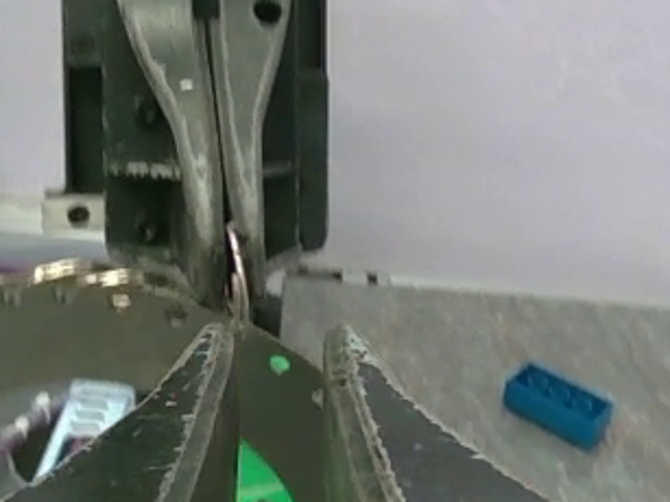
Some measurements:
Seen from the camera, point (450, 33) lies at a depth of 75.1 cm.
Between point (481, 271) and point (601, 411), the nearer to the camera turns out to be point (601, 411).
Of point (252, 182) and point (485, 258), the camera is closer to point (252, 182).
The distance from the camera to point (559, 73) is 76.7 cm.
The straight-line distance between point (601, 411) and point (559, 73) is 29.1 cm.
